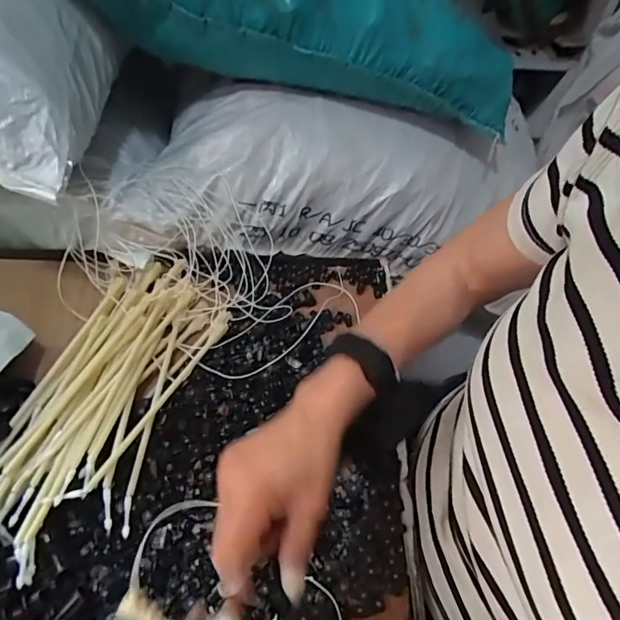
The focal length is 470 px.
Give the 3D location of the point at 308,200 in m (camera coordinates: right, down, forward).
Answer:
(-0.002, -0.135, 0.575)

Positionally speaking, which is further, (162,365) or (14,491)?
(162,365)

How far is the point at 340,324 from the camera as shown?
51.3 cm

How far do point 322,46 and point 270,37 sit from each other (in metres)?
0.059

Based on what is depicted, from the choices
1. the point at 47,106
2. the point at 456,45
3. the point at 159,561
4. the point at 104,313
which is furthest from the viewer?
the point at 456,45

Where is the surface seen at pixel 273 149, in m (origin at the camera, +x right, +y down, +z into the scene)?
(-0.044, -0.193, 0.559)

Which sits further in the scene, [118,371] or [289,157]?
[289,157]

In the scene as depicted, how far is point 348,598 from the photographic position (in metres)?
0.364

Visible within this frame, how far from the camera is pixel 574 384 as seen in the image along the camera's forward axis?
0.714 ft

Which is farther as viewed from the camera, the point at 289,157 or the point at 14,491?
the point at 289,157

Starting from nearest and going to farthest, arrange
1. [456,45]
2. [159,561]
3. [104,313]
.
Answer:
[159,561]
[104,313]
[456,45]

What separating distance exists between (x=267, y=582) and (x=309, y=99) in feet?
1.696

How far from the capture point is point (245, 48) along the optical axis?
54.4cm

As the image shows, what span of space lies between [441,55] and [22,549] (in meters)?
0.626

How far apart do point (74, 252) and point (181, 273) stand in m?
0.117

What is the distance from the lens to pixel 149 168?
545 mm

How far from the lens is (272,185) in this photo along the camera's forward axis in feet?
1.827

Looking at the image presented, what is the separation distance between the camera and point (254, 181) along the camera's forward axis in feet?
1.804

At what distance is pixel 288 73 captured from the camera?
1.837 ft

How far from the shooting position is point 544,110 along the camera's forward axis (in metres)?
1.328

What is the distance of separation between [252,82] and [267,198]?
0.535 feet

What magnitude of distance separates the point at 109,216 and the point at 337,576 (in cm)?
41.5

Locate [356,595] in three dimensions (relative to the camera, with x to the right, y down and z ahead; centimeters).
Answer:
(3.6, 22.4, 36.5)
